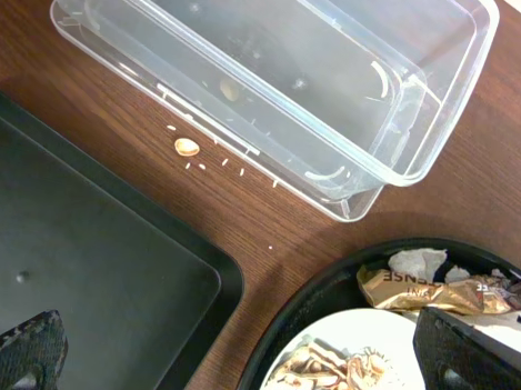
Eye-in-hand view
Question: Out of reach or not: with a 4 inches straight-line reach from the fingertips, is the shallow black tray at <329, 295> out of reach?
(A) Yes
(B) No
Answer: A

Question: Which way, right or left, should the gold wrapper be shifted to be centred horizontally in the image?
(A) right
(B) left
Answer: B

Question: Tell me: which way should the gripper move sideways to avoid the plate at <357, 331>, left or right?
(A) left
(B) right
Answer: A

